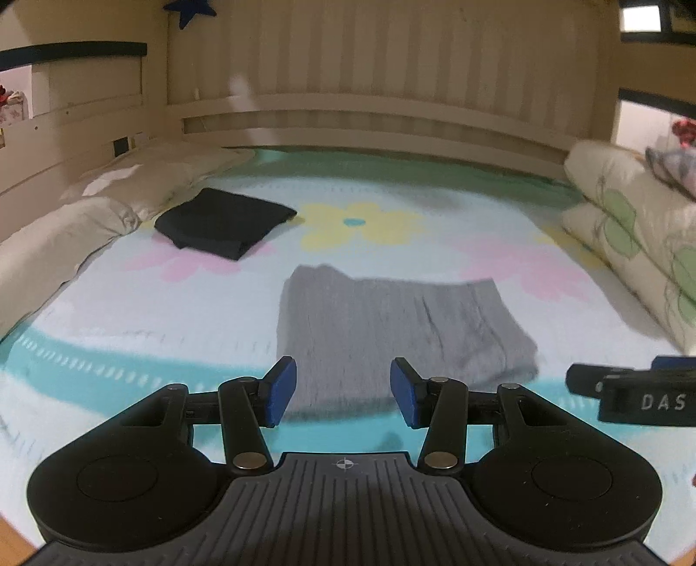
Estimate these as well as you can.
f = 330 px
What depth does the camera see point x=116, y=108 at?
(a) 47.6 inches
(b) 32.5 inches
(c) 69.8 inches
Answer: b
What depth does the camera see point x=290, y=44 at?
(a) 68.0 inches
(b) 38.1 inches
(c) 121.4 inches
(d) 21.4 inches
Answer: b
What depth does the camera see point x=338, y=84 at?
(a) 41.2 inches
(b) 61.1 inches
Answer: a
